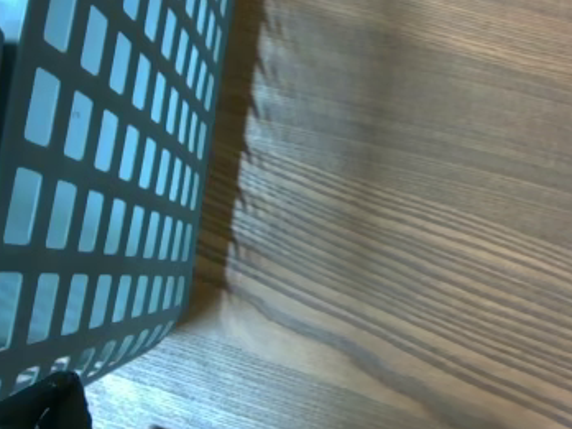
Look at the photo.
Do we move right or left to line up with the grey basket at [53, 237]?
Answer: left
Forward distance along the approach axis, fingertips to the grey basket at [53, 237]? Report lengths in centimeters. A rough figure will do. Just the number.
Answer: 11
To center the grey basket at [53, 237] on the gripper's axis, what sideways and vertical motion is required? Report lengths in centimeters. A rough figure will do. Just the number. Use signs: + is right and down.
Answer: (-11, 3)
